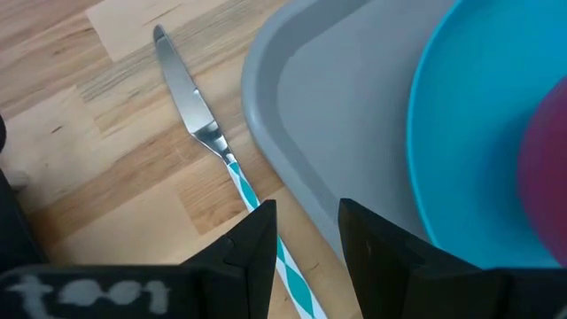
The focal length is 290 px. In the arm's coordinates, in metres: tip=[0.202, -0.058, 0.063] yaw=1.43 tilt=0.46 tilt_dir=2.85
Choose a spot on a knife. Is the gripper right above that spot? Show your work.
Knife: pixel (190, 98)
Where the gripper would land: (292, 204)
Gap right in the picture ≈ -0.069 m
Gap up in the picture ≈ 0.071 m
Picture right, in the arm's axes = (cos(yaw), sin(yaw)) = (cos(1.43), sin(1.43)) = (0.140, 0.990)
Picture up, in the arm's axes = (-sin(yaw), cos(yaw)) = (-0.990, 0.140)
Move = gap right * picture right + gap up * picture up = -0.069 * (0.140, 0.990) + 0.071 * (-0.990, 0.140) = (-0.080, -0.058) m
Target = tip + move = (0.202, -0.058) + (-0.080, -0.058) = (0.122, -0.116) m
Length of the move = sqrt((-0.080)^2 + (-0.058)^2) = 0.099 m
Lined up (within 0.02 m)? 0.099 >= 0.02, so no
